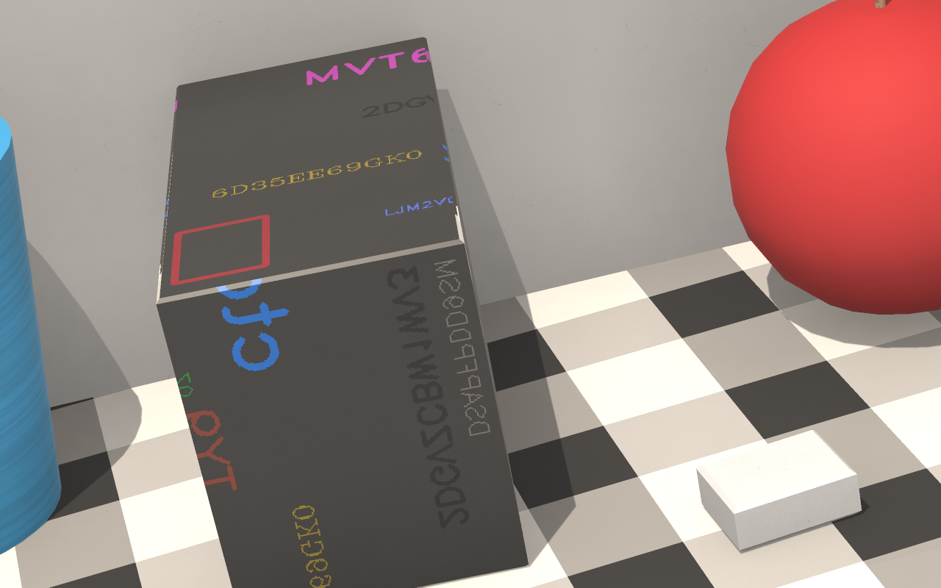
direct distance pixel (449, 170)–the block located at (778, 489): 10 cm.
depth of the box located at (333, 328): 48 cm.
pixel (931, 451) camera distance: 52 cm.
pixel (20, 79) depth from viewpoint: 58 cm.
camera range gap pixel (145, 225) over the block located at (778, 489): 10 cm.
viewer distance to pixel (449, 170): 51 cm.
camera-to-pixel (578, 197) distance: 62 cm.
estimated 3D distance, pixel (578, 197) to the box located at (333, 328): 15 cm.
